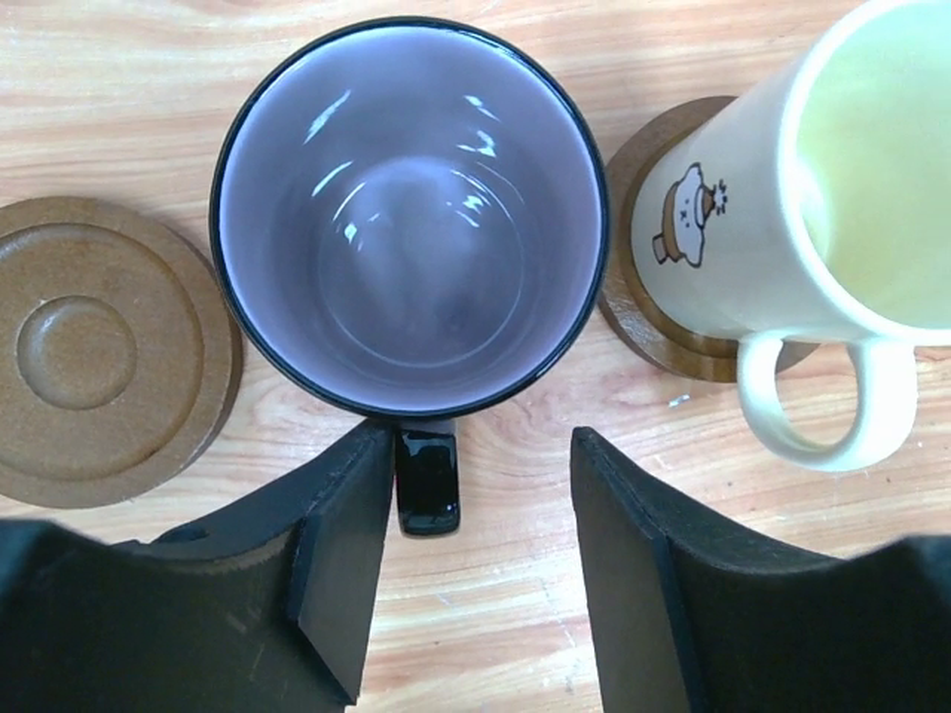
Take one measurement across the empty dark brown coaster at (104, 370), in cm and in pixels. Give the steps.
Physical size ≈ 10.3 cm
Edge pixels: (121, 208), (121, 499)
Size in pixels = 499 − 208 = 291 px
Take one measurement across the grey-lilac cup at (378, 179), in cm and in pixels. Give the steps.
Physical size ≈ 9.1 cm
Edge pixels: (284, 63), (537, 377)
Size in pixels = √((537 − 284)² + (377 − 63)²) = 403 px
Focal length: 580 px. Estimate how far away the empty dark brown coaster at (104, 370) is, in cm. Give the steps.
Distance from the camera = focal length × physical size ÷ size in pixels = 580 × 10.3 ÷ 291 = 20.5 cm
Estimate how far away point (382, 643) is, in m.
0.23
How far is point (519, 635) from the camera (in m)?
0.23
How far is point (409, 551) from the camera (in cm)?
22.5
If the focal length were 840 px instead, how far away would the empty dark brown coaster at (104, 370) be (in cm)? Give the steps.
Distance from the camera = focal length × physical size ÷ size in pixels = 840 × 10.3 ÷ 291 = 29.7 cm
